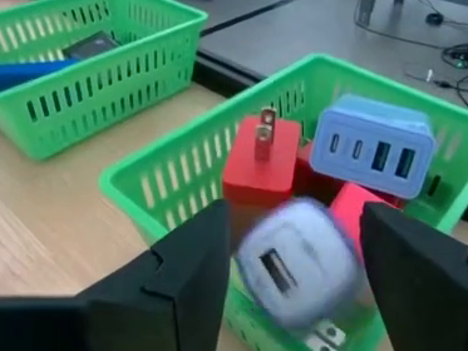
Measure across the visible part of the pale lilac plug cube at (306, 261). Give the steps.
Real size ≈ 3.4 cm
Opposite edges: (252, 295), (346, 237)
Apparent size = sqrt((346 - 252)^2 + (295 - 237)^2) = 110 px
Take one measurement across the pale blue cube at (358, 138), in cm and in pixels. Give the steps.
Real size ≈ 4.7 cm
Opposite edges: (317, 126), (431, 161)
Apparent size = sqrt((431 - 317)^2 + (161 - 126)^2) = 119 px
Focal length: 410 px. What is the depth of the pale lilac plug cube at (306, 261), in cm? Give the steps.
Depth = focal length * real size / apparent size = 410 * 3.4 / 110 = 12.7 cm
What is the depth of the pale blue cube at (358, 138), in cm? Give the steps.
Depth = focal length * real size / apparent size = 410 * 4.7 / 119 = 16.2 cm
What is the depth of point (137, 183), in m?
0.17
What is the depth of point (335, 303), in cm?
12.1
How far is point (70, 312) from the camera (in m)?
0.03
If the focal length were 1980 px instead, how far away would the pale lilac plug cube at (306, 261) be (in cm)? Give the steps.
Depth = focal length * real size / apparent size = 1980 * 3.4 / 110 = 61.2 cm
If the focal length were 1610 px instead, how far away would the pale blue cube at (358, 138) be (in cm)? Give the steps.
Depth = focal length * real size / apparent size = 1610 * 4.7 / 119 = 63.6 cm
